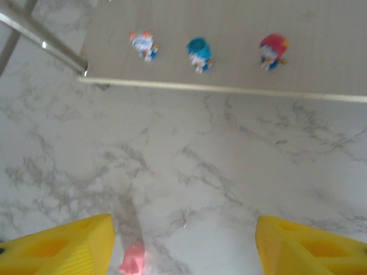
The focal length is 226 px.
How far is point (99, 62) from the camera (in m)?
0.391
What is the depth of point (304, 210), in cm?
29.6
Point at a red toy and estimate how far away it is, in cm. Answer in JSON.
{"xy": [272, 50], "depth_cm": 25.7}
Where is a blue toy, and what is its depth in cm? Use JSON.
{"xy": [199, 54], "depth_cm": 28.5}
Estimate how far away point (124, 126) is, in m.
0.419
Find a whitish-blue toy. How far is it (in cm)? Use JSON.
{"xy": [143, 43], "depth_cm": 32.5}
